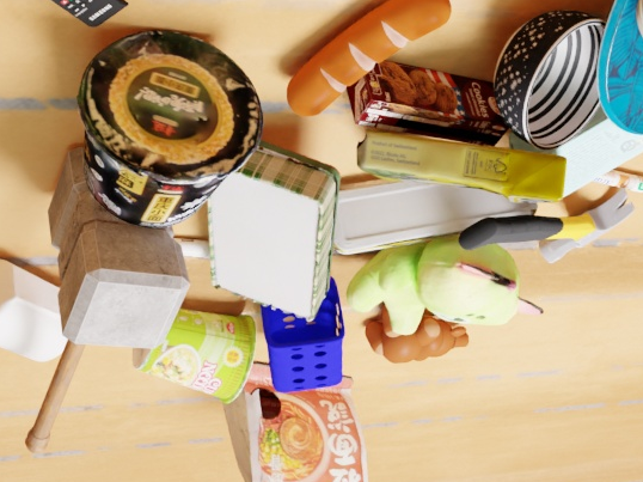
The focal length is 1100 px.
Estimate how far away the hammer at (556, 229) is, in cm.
107.9
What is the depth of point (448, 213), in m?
1.06
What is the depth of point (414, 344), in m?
1.28
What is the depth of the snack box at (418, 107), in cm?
96.0
